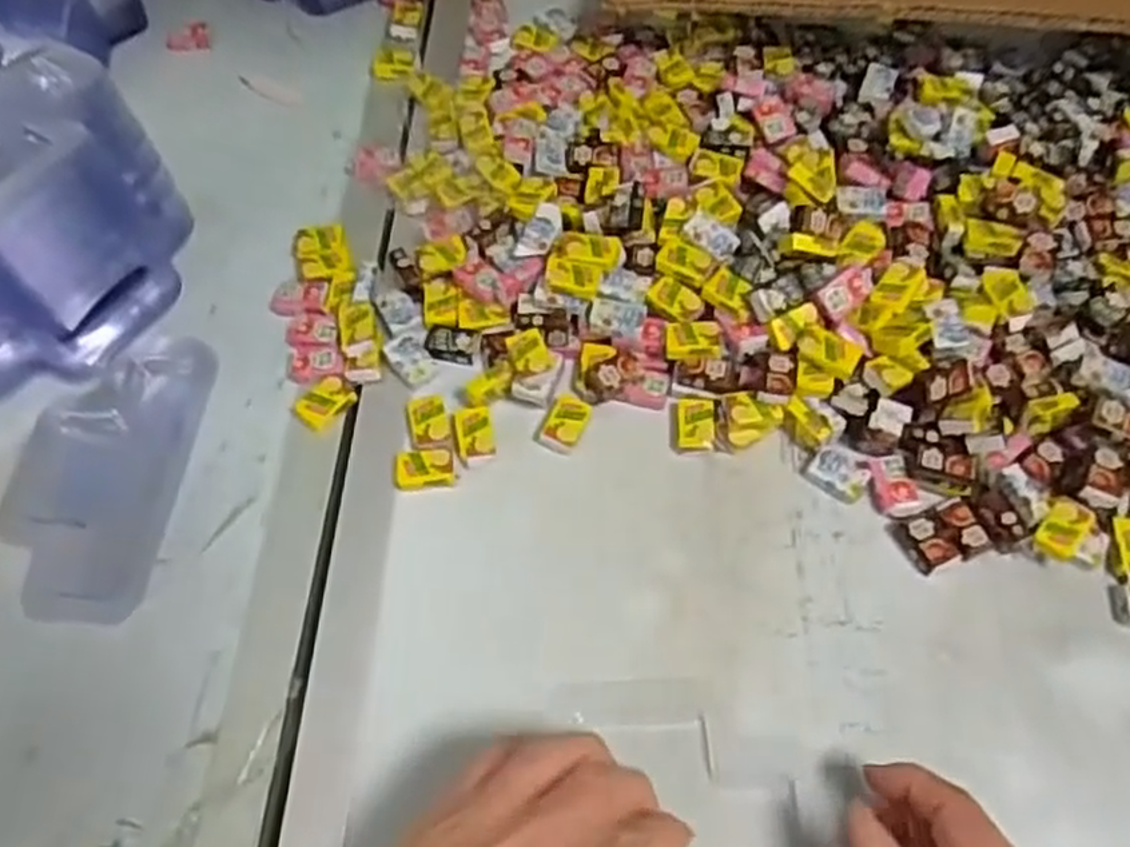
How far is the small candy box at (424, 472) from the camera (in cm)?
42.5
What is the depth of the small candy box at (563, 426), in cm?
43.5
